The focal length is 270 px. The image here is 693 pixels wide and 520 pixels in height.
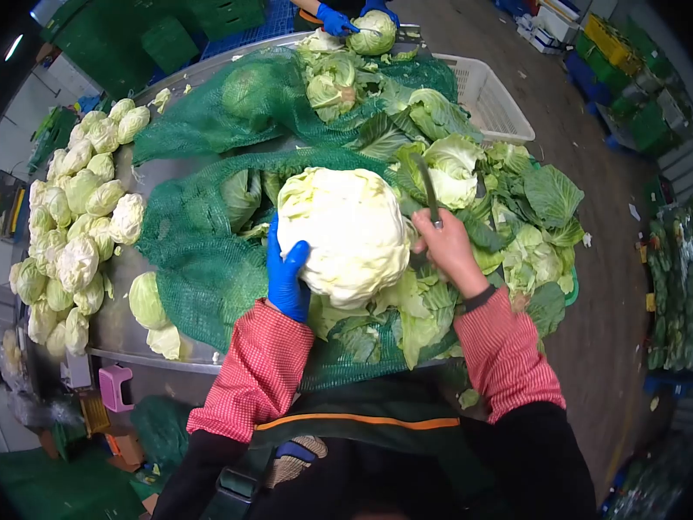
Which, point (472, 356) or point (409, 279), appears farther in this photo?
point (409, 279)

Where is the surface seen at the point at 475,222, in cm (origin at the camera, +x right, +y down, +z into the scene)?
(20.9, -6.3, 39.3)

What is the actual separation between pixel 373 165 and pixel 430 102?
0.656ft

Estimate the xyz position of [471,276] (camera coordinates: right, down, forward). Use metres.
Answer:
(0.171, 0.022, 0.333)

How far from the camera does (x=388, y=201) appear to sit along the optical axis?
302 millimetres

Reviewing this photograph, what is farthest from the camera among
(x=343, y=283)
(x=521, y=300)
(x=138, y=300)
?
(x=521, y=300)

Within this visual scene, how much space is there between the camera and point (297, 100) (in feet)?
1.81

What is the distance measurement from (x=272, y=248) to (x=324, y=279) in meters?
0.08

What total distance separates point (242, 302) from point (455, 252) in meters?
0.36

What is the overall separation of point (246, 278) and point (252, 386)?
0.712 ft

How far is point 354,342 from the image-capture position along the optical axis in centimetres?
48.5

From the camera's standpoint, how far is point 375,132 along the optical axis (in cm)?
56.0

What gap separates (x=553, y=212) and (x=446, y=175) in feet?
1.07

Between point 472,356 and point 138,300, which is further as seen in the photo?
point 138,300

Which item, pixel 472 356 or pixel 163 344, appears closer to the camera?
pixel 472 356

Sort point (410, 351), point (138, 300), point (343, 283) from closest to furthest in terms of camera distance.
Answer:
1. point (343, 283)
2. point (410, 351)
3. point (138, 300)

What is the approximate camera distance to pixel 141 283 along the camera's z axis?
48.9 centimetres

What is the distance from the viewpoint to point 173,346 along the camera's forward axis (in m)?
0.52

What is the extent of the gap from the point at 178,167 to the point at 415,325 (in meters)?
0.79

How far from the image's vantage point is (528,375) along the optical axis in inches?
10.01

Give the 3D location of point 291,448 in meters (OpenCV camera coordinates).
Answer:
(-0.051, 0.174, 0.196)

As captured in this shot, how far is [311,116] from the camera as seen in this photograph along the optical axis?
56.5cm

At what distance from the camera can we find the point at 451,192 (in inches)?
19.47
